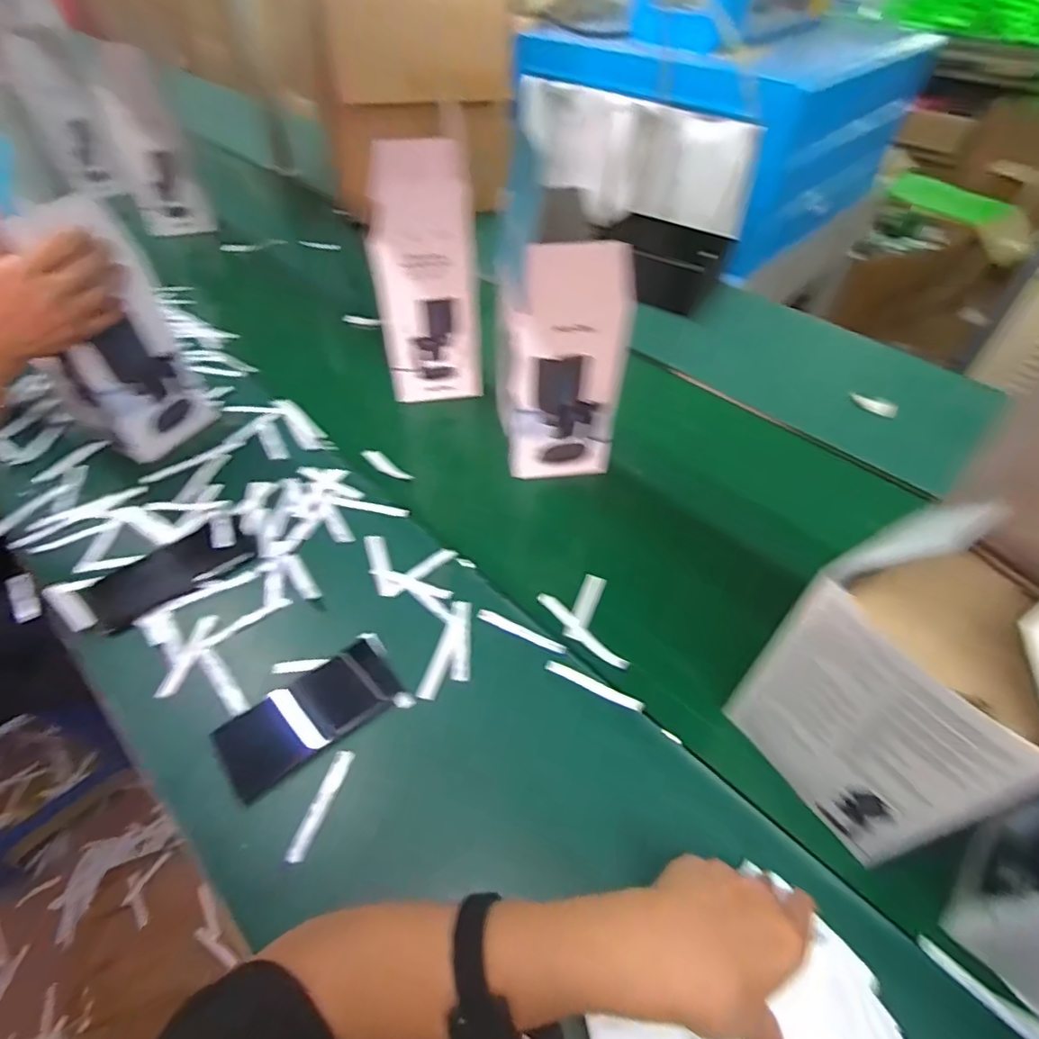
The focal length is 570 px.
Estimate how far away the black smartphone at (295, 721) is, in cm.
52.9
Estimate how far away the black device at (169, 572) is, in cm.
63.6
